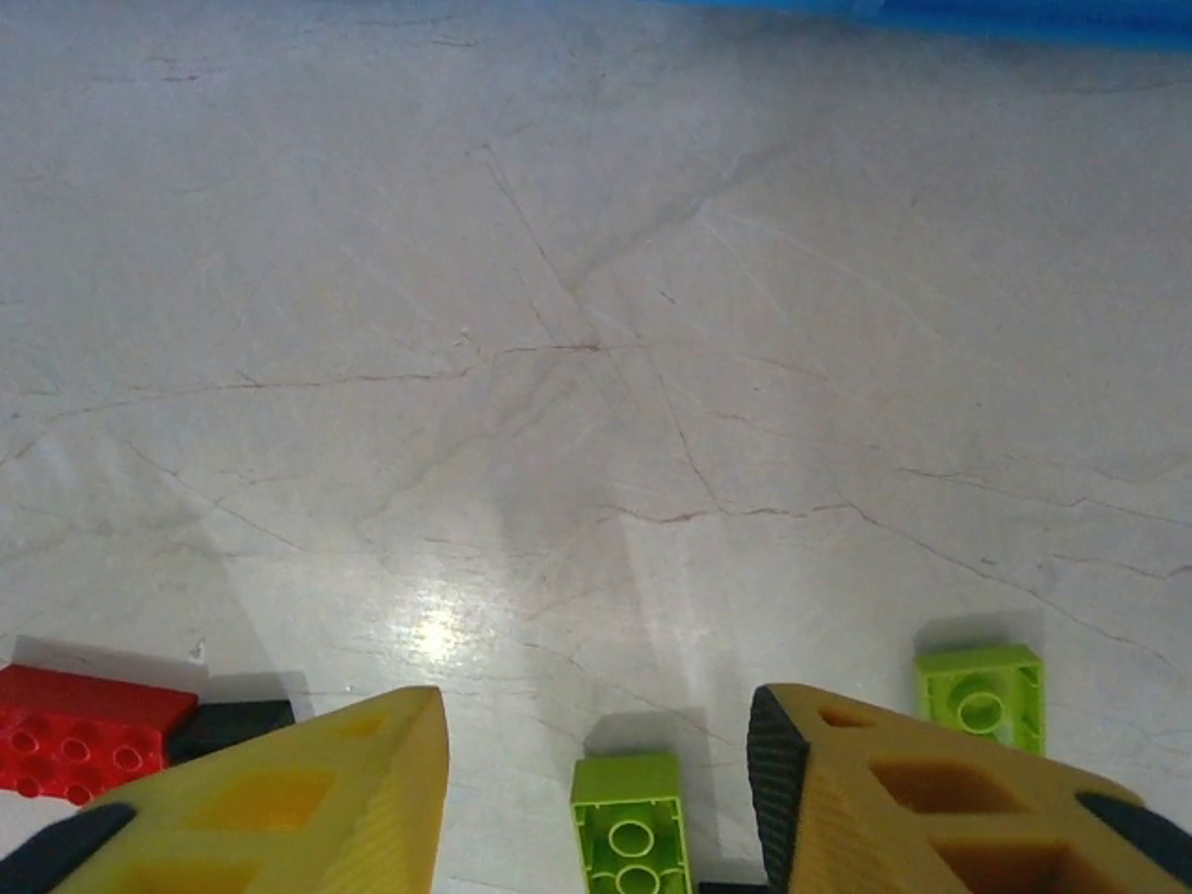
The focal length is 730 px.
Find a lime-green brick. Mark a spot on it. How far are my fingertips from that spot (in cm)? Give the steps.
Where the fingertips would meet: at (599, 725), depth ≈ 9.3 cm
Lime-green brick: at (626, 799), depth ≈ 20.6 cm
Ahead = object depth - fingertip depth = 20.6 - 9.3 = 11.3 cm
Right of the fingertips ≈ 1.0 cm
Down from the fingertips ≈ 6.4 cm
Distance = sqrt(ahead^2 + right^2 + down^2) = sqrt(11.3^2 + 1.0^2 + 6.4^2) = 13.0 cm
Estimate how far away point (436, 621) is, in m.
0.222
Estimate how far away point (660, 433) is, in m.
0.201
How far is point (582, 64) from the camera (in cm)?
17.8
